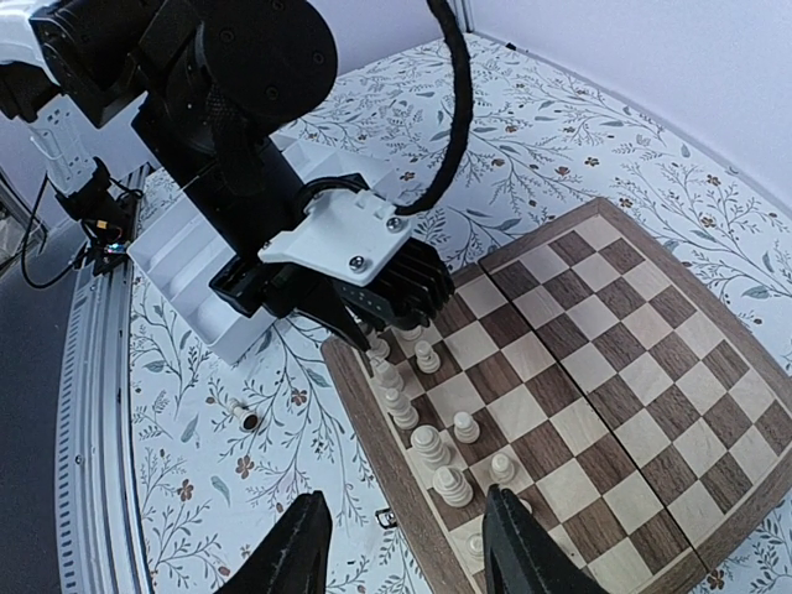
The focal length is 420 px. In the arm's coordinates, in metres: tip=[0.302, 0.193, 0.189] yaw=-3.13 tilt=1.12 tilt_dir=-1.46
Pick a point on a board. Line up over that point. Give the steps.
Board: pixel (634, 402)
Where the gripper would land: (460, 547)
Gap right in the picture: about 0.122 m
Gap up in the picture: about 0.074 m
Picture right, in the arm's axes = (cos(yaw), sin(yaw)) = (cos(-3.13), sin(-3.13)) = (-1.000, -0.012)
Picture up, in the arm's axes = (-sin(yaw), cos(yaw)) = (0.012, -1.000)
Move = gap right * picture right + gap up * picture up = 0.122 * (-1.000, -0.012) + 0.074 * (0.012, -1.000) = (-0.121, -0.075) m
New position = tip + move = (0.302, 0.193) + (-0.121, -0.075) = (0.181, 0.118) m
Distance to move = sqrt((-0.121)^2 + (-0.075)^2) = 0.142 m
Lined up already (within 0.02 m)? 0.142 >= 0.02, so no
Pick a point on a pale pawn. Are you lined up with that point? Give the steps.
Pale pawn: pixel (427, 359)
Where the gripper would land: (460, 547)
Gap right in the picture: about -0.012 m
Gap up in the picture: about 0.123 m
Picture right, in the arm's axes = (cos(yaw), sin(yaw)) = (cos(-3.13), sin(-3.13)) = (-1.000, -0.012)
Picture up, in the arm's axes = (-sin(yaw), cos(yaw)) = (0.012, -1.000)
Move = gap right * picture right + gap up * picture up = -0.012 * (-1.000, -0.012) + 0.123 * (0.012, -1.000) = (0.013, -0.123) m
New position = tip + move = (0.302, 0.193) + (0.013, -0.123) = (0.315, 0.070) m
Distance to move = sqrt(0.013^2 + (-0.123)^2) = 0.124 m
Lined up (within 0.02 m)? 0.124 >= 0.02, so no
